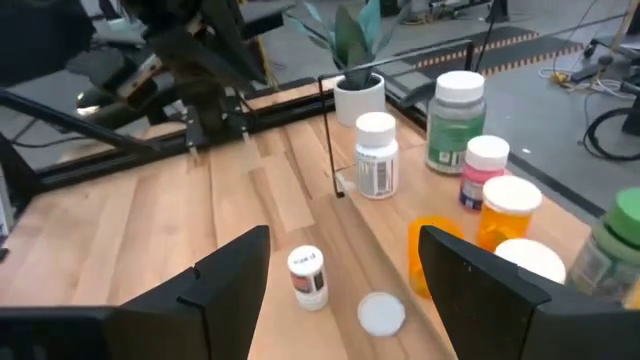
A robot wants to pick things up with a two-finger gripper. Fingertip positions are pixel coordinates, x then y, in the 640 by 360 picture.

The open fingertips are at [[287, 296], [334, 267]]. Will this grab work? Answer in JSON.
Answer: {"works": true}

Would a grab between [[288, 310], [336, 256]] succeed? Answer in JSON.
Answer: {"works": true}

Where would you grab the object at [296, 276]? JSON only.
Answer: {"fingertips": [[283, 286], [336, 270]]}

